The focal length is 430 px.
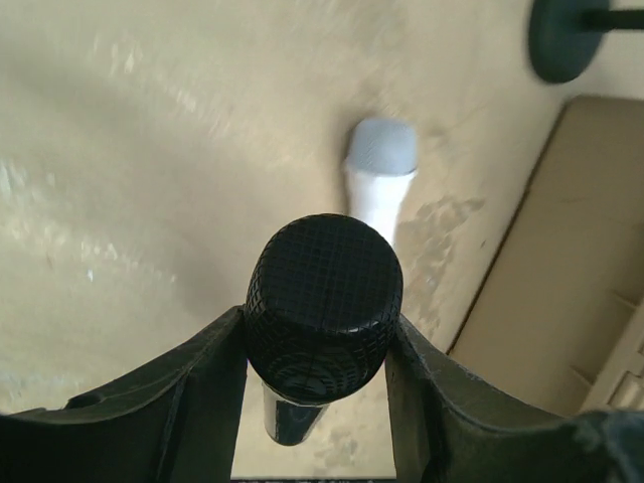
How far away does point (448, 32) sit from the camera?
32.0cm

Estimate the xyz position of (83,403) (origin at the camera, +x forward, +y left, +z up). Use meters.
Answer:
(0.072, 0.039, -0.026)

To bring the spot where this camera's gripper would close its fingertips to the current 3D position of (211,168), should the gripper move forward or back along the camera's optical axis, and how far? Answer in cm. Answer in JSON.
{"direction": "forward", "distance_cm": 11.7}

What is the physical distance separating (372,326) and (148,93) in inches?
7.70

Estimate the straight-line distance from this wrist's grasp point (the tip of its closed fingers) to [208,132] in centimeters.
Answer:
15.5

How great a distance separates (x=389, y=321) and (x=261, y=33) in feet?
0.683

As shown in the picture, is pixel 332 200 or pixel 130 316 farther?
pixel 332 200

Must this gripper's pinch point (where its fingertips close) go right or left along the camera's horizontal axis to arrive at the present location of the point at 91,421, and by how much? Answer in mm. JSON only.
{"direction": "left", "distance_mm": 27}

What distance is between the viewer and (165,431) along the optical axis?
0.070 m

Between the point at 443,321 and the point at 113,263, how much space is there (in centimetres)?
33.9

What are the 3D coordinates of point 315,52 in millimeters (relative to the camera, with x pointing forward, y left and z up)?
(271, 4, 118)

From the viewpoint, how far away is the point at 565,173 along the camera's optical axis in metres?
0.413

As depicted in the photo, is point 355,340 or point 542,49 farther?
point 542,49

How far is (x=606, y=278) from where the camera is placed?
36.3cm

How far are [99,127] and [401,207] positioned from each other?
232 millimetres

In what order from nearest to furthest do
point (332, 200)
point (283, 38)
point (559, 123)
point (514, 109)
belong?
point (283, 38) → point (332, 200) → point (514, 109) → point (559, 123)

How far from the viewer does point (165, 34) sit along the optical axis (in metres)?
0.226

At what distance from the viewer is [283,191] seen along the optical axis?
298 millimetres

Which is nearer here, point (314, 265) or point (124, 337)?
point (314, 265)

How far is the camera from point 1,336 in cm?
24.1

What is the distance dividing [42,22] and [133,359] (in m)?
0.197

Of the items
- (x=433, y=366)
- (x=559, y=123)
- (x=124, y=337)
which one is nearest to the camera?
(x=433, y=366)

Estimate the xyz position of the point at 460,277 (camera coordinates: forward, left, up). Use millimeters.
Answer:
(453, -147, -38)

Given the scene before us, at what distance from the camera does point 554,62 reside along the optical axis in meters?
0.377

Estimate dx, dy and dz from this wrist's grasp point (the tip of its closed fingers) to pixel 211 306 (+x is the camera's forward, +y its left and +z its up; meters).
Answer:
(0.156, 0.075, -0.020)

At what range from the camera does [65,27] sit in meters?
0.204

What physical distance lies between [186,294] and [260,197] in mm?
80
